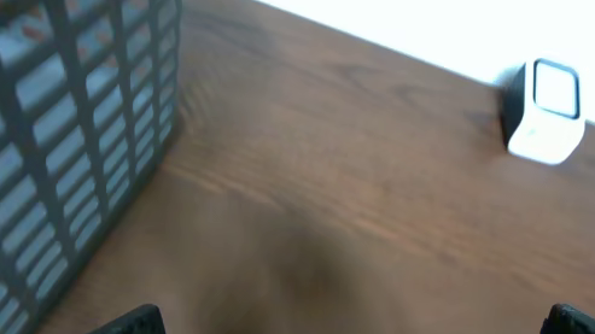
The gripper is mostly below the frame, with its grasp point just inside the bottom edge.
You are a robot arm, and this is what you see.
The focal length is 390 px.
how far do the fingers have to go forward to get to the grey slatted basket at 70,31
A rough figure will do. 4 inches
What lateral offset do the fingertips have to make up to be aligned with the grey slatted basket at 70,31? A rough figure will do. left by 5 inches
